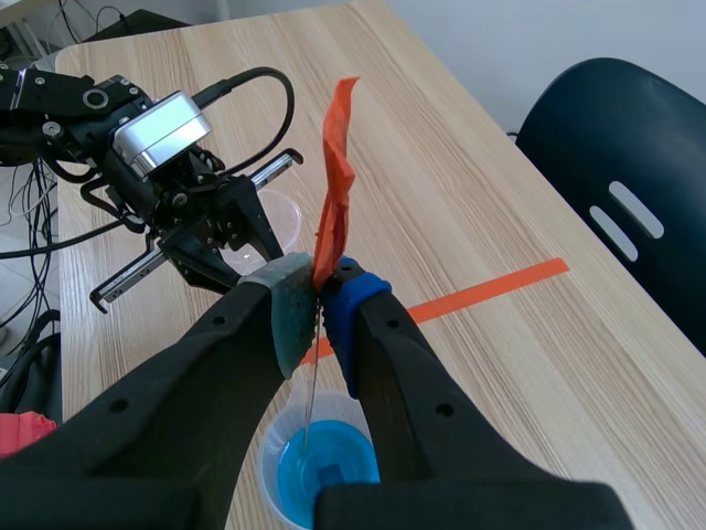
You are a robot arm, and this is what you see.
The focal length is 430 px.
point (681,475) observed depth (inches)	14.5
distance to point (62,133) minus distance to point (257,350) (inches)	6.8
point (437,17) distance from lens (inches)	36.0
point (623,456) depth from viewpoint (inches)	14.8
